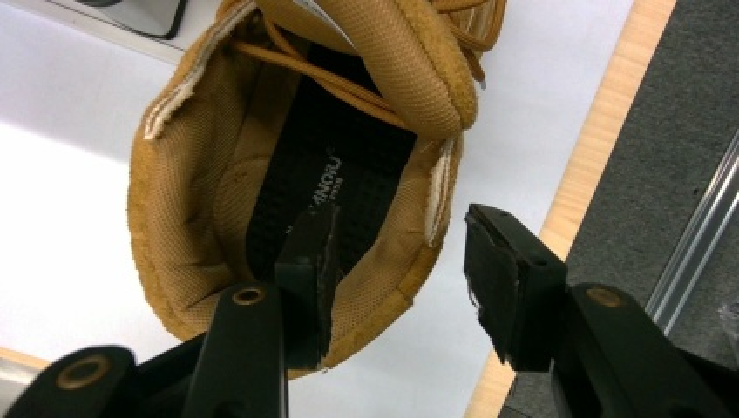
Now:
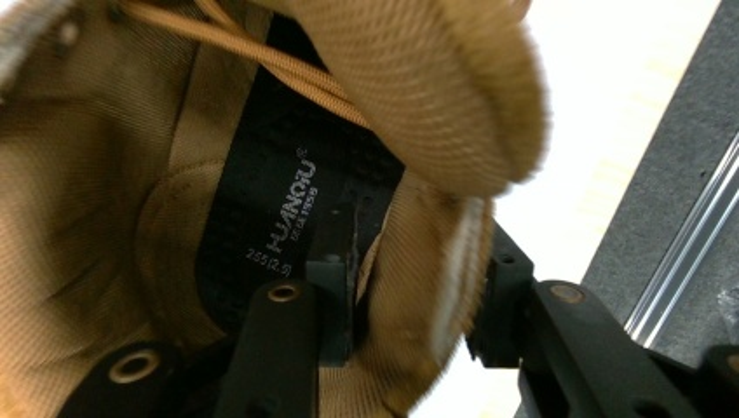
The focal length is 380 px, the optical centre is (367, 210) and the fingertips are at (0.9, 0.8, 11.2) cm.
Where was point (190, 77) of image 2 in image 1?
[254, 92]
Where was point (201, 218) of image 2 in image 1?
[252, 201]
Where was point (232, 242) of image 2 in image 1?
[275, 221]
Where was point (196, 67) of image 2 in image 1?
[258, 85]
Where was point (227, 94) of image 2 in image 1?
[276, 106]
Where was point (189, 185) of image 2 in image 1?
[246, 173]
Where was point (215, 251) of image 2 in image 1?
[260, 228]
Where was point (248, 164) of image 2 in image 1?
[289, 160]
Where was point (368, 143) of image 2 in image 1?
[382, 144]
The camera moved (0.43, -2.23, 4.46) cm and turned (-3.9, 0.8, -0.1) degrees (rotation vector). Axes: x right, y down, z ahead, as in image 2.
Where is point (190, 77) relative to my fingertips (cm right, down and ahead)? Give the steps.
Same point in image 1: (254, 92)
Lens distortion: small
Corrected for the turn = (254, 92) rotated by (3.9, -0.8, 0.1) degrees = (246, 62)
Disparity in x = 246 − 190 = 56 px
Pixels from centre = 246 − 367 = -121 px
Depth = (focal length × move right − pixels from centre × move ahead) / disparity = (380 × 0.43 − (-121) × 4.46) / 56 = (163.4 − (-539.66)) / 56 = 703.06 / 56 = 12.6 cm
Right of the camera = (x − centre x) × depth / focal length = (190 − 367) × 12.6 / 380 = -5.9 cm
Down from the camera = (y − centre y) × depth / focal length = (77 − 210) × 12.6 / 380 = -4.4 cm
Offset = (right, down, depth) − fingertips = (-5.9, -4.4, 12.6) − (0.9, 0.8, 11.2) = (-6.8, -5.2, 1.4) cm
Would closing now pinch that exact spot? no
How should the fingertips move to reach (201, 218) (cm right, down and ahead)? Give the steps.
Same point in image 1: (252, 201)
Lens distortion: small
Corrected for the turn = (252, 201) rotated by (3.9, -0.8, 0.1) degrees = (246, 175)
Disparity in x = 246 − 201 = 45 px
Pixels from centre = 246 − 367 = -121 px
Depth = (focal length × move right − pixels from centre × move ahead) / disparity = (380 × 0.43 − (-121) × 4.46) / 45 = (163.4 − (-539.66)) / 45 = 703.06 / 45 = 15.6 cm
Right of the camera = (x − centre x) × depth / focal length = (201 − 367) × 15.6 / 380 = -6.8 cm
Down from the camera = (y − centre y) × depth / focal length = (218 − 210) × 15.6 / 380 = 0.3 cm
Offset = (right, down, depth) − fingertips = (-6.8, 0.3, 15.6) − (0.9, 0.8, 11.2) = (-7.7, -0.5, 4.4) cm
Would closing now pinch that exact spot? no
